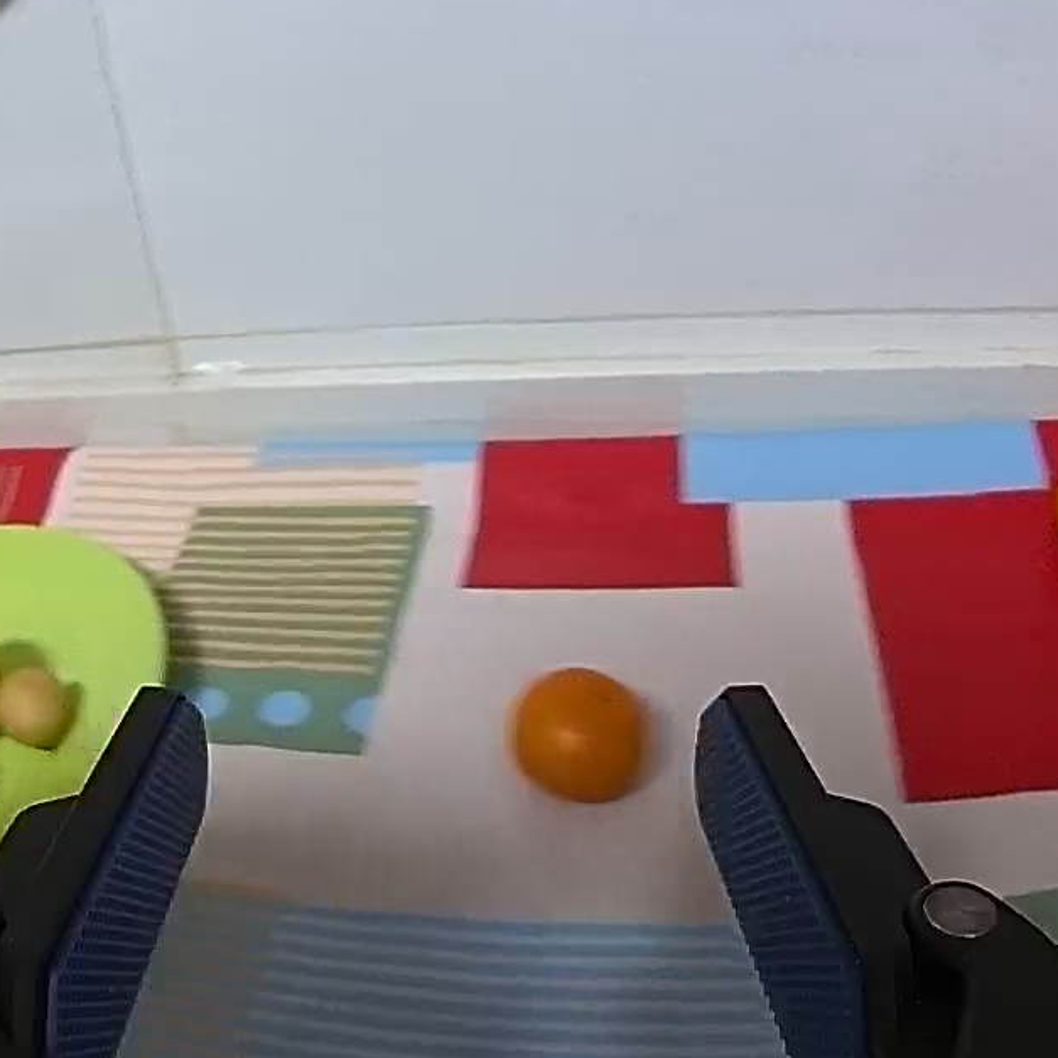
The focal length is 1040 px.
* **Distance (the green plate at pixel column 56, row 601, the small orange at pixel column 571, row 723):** 22.0cm
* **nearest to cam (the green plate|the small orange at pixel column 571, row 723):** The small orange
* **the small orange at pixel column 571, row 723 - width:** 3.8cm
